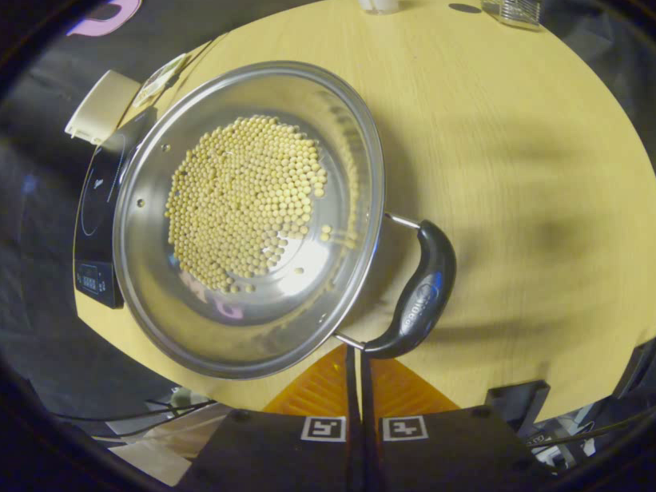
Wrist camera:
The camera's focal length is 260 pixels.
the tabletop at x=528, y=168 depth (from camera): 15.5cm.
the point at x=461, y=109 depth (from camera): 17.9cm.
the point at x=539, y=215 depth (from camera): 15.0cm.
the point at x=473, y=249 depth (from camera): 16.8cm.
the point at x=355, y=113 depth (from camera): 14.1cm.
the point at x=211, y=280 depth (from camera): 23.2cm.
